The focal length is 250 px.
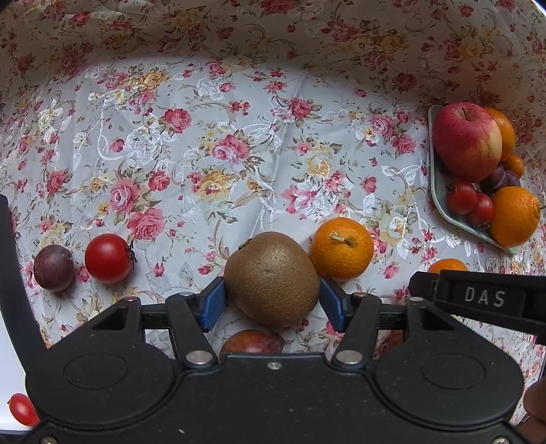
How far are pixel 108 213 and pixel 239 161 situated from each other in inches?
4.28

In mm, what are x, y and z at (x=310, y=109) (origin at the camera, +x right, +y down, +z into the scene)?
(31, -100, 209)

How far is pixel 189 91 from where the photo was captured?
19.6 cm

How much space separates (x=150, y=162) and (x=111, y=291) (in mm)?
101

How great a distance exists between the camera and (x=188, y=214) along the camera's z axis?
17.3 cm

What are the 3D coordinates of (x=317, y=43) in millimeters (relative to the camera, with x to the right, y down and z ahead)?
(41, -174, 202)

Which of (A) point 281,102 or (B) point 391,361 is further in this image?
(A) point 281,102

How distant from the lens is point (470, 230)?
0.649 feet

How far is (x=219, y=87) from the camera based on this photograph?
20.1 centimetres

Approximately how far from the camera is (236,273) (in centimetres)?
13.0

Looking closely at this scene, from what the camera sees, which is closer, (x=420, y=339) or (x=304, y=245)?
(x=420, y=339)

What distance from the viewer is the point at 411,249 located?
19.4 centimetres

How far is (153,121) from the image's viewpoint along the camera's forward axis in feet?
0.606

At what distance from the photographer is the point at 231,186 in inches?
7.16

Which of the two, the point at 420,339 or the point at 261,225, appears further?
the point at 261,225

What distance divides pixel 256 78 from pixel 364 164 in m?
0.125

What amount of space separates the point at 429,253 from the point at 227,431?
0.217 meters

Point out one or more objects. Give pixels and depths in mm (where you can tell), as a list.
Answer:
- small tomato (22,408)
- plate (440,184): 208 mm
- reddish fruit (253,342): 140 mm
- brown kiwi (272,278): 123 mm
- dark plum (54,268)
